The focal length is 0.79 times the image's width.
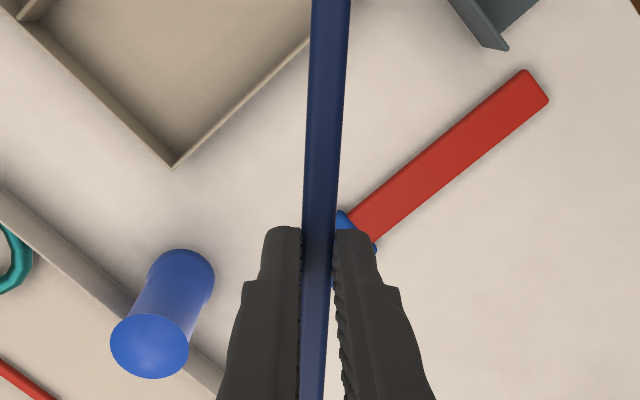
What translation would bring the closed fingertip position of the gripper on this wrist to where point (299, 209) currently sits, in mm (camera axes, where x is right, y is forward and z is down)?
(-16, 251, -9)

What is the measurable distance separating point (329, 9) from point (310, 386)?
127 mm

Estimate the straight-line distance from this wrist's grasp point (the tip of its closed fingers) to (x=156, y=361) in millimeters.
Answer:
226

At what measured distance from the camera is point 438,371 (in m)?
0.479

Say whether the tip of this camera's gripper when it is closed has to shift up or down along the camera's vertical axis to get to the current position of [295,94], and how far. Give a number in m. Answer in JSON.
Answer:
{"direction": "up", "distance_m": 0.097}

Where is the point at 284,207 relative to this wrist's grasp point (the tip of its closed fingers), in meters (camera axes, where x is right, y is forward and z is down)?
(-0.028, 0.251, -0.011)

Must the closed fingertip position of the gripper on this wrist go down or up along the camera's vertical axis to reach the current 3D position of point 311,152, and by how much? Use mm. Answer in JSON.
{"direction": "up", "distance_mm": 31}

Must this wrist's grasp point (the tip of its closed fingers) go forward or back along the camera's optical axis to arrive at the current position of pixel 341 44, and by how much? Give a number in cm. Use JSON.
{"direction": "back", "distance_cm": 2.5}

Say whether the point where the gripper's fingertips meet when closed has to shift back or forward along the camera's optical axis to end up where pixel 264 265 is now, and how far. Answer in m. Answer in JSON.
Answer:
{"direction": "back", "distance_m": 0.029}

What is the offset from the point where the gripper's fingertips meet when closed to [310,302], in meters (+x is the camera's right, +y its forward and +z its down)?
(-0.002, 0.002, 0.018)

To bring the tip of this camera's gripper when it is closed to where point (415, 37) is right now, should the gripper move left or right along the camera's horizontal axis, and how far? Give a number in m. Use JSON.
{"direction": "right", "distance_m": 0.071}

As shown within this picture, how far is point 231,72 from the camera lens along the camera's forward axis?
37.6 centimetres

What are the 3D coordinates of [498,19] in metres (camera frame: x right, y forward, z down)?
(0.129, 0.366, -0.130)

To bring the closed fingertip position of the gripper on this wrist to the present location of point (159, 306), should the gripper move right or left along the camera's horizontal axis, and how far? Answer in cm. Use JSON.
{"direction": "left", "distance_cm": 11.1}

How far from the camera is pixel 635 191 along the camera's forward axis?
41.8 centimetres

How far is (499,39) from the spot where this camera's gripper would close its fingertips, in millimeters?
231

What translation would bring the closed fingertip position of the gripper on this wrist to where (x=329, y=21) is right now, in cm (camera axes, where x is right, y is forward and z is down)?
(0.4, -2.8, -6.6)

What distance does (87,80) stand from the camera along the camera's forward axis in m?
0.360
